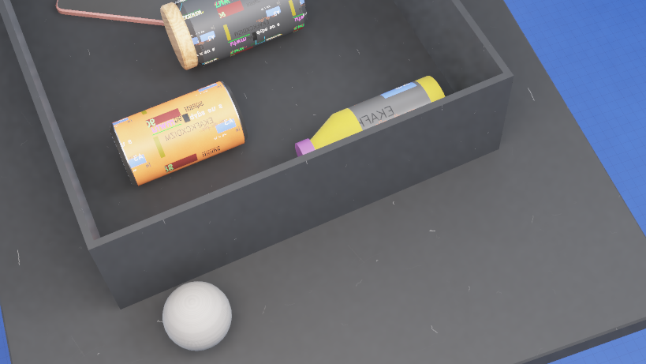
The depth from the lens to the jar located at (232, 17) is 98.4 centimetres.
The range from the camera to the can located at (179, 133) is 92.2 centimetres.
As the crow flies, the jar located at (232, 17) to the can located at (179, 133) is 14.2 centimetres.
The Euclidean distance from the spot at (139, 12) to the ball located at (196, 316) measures 39.9 centimetres.
